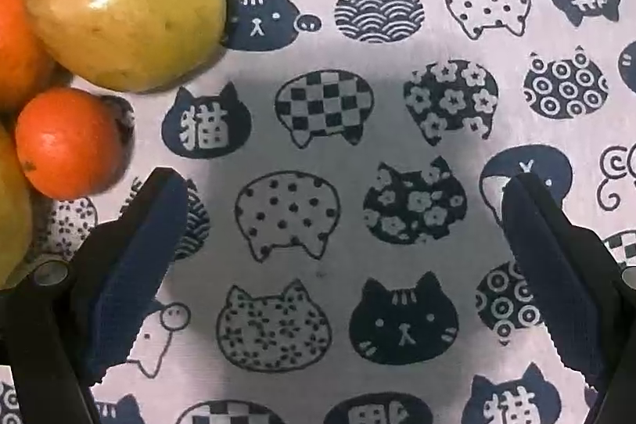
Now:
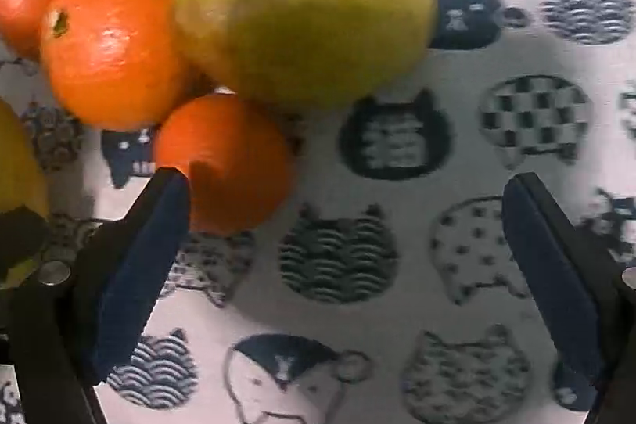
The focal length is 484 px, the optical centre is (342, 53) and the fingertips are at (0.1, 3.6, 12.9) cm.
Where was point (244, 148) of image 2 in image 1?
[78, 132]
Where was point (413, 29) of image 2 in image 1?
[204, 28]
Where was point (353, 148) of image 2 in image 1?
[172, 132]
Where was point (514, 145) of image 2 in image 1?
[305, 129]
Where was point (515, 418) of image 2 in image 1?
[320, 367]
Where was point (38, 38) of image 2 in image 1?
out of view
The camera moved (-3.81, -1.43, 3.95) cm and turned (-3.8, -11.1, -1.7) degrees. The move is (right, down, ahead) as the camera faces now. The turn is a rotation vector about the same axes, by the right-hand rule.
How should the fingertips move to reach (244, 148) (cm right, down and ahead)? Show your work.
In image 1: (78, 132)
Lens distortion: too large to triangulate
Depth by eye ~ 13.6 cm
Right of the camera = (x - centre x) * depth / focal length = (244 - 342) * 13.6 / 484 = -2.8 cm
Down from the camera = (y - centre y) * depth / focal length = (148 - 53) * 13.6 / 484 = 2.7 cm
From the fingertips = (right, down, depth) - fingertips = (-2.8, 2.7, 13.6) - (0.1, 3.6, 12.9) = (-2.9, -0.9, 0.7) cm
Between the fingers? maybe
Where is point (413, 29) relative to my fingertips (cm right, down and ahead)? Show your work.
In image 1: (204, 28)
Lens distortion: small
With the camera's turn undone = (204, 28) rotated by (3.8, 11.1, 1.7) degrees = (302, -6)
Shift in x = 302 - 413 = -111 px
Pixels from centre = 302 - 342 = -40 px
Depth = (focal length * move right - pixels from centre * move ahead) / shift = (484 * (-3.81) - (-40) * 3.95) / (-111) = (-1844.04 - (-158)) / (-111) = -1686.04 / (-111) = 15.2 cm
Right of the camera = (x - centre x) * depth / focal length = (413 - 342) * 15.2 / 484 = 2.2 cm
Down from the camera = (y - centre y) * depth / focal length = (29 - 53) * 15.2 / 484 = -0.8 cm
From the fingertips = (right, down, depth) - fingertips = (2.2, -0.8, 15.2) - (0.1, 3.6, 12.9) = (2.1, -4.4, 2.3) cm
Between the fingers? no
